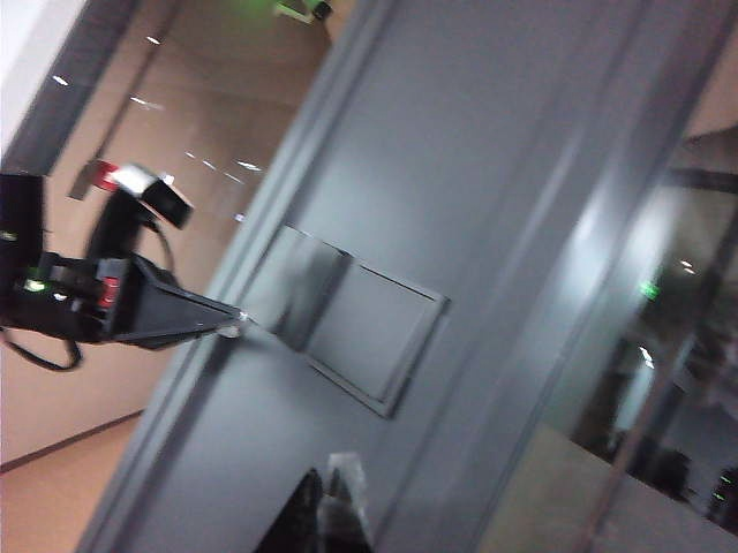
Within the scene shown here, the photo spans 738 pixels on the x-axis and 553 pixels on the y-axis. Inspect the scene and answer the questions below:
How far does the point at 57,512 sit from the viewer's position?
175.4cm

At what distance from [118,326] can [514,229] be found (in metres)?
0.277

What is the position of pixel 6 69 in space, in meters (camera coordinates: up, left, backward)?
(0.426, 0.766, -1.085)

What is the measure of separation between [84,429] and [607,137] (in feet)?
7.612

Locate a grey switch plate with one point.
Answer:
[352, 317]

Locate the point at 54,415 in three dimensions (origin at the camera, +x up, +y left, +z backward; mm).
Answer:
(-524, 1196, -1963)

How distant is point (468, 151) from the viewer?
15.07 inches

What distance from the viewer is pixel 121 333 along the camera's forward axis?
0.366 m

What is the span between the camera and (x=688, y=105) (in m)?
0.340

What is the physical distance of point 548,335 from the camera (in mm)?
324

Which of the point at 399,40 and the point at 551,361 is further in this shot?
the point at 399,40

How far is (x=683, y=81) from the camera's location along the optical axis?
332mm

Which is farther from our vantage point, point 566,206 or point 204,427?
point 204,427

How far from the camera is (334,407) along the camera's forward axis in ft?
1.262

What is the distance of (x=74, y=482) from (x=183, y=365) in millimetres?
1813

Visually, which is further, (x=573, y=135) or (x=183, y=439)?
(x=183, y=439)

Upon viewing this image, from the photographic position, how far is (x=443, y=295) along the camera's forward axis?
0.354m

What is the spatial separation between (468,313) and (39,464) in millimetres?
2144
